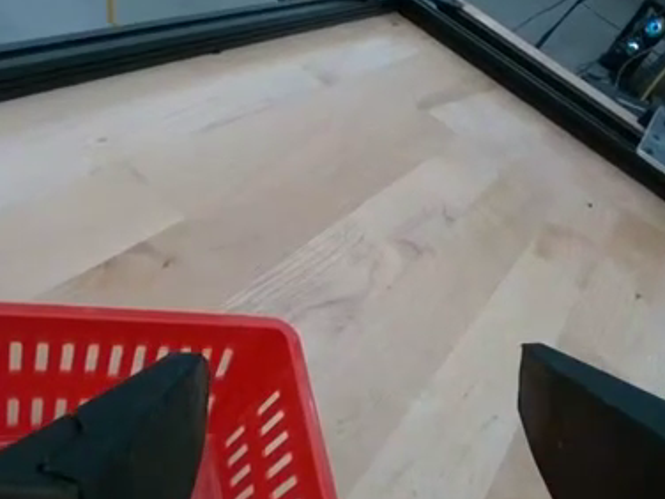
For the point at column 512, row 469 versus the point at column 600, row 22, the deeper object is the point at column 600, row 22.
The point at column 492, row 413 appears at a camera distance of 11 in.
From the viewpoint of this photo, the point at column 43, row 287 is 9 in away.
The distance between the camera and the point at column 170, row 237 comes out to 11 in.
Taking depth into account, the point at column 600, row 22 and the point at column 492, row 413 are 168 in apart.
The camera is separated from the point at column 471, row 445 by 10 in.
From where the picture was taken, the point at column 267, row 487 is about 7 in away.
